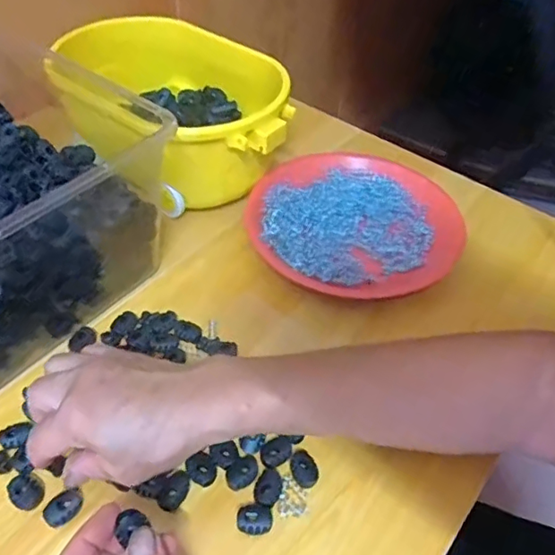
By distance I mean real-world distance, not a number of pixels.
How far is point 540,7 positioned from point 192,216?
1.670 ft

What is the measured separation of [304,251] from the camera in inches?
18.76

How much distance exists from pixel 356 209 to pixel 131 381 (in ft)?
0.961

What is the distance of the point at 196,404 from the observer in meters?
0.302

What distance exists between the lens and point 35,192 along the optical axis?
424 mm

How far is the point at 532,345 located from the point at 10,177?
1.344ft

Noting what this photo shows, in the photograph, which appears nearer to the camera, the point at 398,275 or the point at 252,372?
the point at 252,372

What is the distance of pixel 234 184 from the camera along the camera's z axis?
0.506 meters

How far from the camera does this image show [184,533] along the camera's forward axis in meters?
0.330

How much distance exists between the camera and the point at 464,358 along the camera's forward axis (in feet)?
1.075

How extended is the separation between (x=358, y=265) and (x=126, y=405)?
255 millimetres

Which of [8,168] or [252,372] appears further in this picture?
[8,168]

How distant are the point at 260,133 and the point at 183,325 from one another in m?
0.175

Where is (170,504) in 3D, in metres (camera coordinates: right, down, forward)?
(-0.067, 0.142, 0.340)

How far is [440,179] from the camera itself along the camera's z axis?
23.59 inches

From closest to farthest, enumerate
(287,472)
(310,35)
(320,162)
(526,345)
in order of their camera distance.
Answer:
1. (526,345)
2. (287,472)
3. (320,162)
4. (310,35)

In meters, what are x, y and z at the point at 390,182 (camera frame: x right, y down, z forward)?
(0.113, -0.095, 0.543)

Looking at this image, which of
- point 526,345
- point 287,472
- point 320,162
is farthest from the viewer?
point 320,162

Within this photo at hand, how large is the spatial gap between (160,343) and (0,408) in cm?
11.7

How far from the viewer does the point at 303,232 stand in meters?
0.496

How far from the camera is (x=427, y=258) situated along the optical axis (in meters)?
0.486

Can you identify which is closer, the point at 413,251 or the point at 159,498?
the point at 159,498

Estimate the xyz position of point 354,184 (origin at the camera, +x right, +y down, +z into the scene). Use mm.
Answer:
(76, -92, 540)
